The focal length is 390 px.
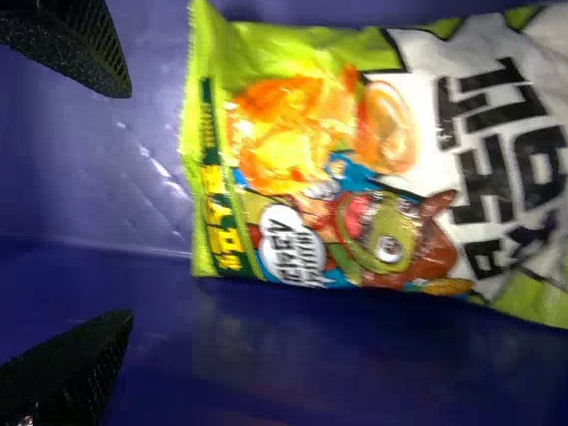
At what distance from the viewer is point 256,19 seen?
0.777 ft

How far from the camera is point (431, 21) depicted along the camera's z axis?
0.699ft

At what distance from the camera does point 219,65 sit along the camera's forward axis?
0.678 ft

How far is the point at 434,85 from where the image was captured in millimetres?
181

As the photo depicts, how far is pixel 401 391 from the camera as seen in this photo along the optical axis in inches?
6.91

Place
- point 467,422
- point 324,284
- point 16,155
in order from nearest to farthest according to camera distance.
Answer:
point 467,422, point 324,284, point 16,155

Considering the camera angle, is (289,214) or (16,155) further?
(16,155)

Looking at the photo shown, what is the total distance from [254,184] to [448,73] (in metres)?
0.11

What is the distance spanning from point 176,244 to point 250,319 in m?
0.10

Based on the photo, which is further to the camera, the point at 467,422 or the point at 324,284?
the point at 324,284

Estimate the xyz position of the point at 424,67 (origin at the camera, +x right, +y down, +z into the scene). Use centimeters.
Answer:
(6.7, -6.9, 18.2)

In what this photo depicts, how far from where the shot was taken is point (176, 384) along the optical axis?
17.8 cm

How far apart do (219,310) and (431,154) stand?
0.14 m

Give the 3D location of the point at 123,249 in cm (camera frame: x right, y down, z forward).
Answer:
(-12.3, 2.8, 30.3)

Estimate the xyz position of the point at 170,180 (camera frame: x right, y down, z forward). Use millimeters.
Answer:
(-81, -23, 282)

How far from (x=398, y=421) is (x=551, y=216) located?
0.12 metres

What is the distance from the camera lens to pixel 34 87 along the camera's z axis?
0.943 feet

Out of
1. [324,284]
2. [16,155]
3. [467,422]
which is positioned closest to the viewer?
[467,422]

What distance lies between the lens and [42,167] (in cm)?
30.4

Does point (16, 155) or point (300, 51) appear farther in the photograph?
point (16, 155)

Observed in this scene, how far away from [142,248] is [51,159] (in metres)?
0.10

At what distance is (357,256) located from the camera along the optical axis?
20.7 cm

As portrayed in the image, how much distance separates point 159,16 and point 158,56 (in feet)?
0.08
